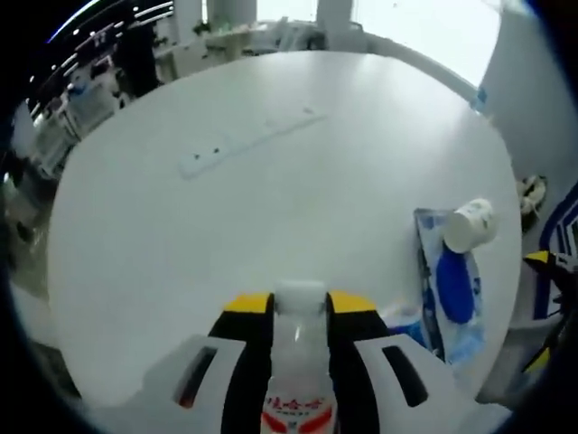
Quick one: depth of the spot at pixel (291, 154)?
Estimated at 276 mm.
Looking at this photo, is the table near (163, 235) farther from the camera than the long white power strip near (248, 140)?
no
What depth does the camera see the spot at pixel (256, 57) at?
It's roughly 638 mm from the lens.
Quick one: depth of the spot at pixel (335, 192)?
The camera is 244 mm from the spot at pixel (335, 192).
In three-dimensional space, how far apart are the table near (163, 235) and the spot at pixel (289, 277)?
Around 161 mm, point to point.
